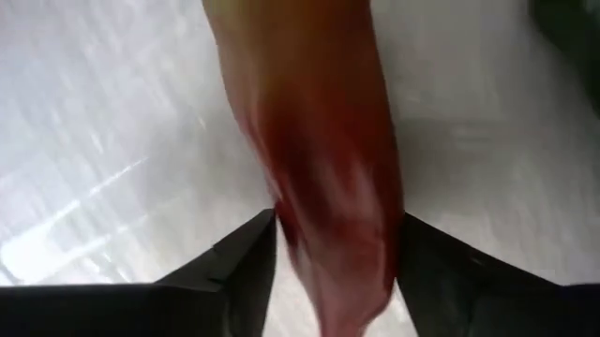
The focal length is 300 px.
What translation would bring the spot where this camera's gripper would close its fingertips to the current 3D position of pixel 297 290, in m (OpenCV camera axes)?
(-0.012, 0.029, 0.012)

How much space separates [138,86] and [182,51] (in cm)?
2.1

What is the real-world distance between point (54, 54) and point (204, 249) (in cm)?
8.9

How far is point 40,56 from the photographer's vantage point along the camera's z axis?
108 millimetres

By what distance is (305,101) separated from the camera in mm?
78

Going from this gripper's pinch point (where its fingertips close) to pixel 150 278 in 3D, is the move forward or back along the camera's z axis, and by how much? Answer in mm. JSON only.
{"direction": "forward", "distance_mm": 21}

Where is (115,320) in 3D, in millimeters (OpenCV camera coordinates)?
(-23, 18, 36)

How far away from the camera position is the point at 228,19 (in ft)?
0.243

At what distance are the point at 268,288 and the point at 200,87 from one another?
7.0 centimetres

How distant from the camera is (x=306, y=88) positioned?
76mm

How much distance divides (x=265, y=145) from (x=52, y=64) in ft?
0.293

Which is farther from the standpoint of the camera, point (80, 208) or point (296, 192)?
point (80, 208)

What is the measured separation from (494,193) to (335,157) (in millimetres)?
60

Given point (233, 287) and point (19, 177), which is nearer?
point (233, 287)

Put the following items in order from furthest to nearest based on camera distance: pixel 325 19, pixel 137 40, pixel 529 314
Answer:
pixel 137 40
pixel 325 19
pixel 529 314

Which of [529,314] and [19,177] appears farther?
[19,177]

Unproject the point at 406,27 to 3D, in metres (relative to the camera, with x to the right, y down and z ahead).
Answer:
(0.031, -0.043, 0.090)

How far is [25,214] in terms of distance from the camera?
12.9 centimetres

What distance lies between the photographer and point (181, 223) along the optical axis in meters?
0.120

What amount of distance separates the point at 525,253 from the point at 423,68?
7.4 centimetres

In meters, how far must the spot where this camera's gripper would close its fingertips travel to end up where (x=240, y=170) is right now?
0.038

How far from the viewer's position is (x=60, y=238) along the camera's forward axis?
5.12 inches

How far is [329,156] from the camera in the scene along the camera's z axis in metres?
0.082

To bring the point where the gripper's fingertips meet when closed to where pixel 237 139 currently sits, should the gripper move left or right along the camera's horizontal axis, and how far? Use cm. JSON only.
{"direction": "left", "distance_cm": 3.3}

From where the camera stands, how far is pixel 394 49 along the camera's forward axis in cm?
9.2

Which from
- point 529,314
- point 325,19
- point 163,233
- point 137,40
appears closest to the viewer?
point 529,314

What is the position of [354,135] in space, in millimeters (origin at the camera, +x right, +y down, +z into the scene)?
(14, -10, 81)
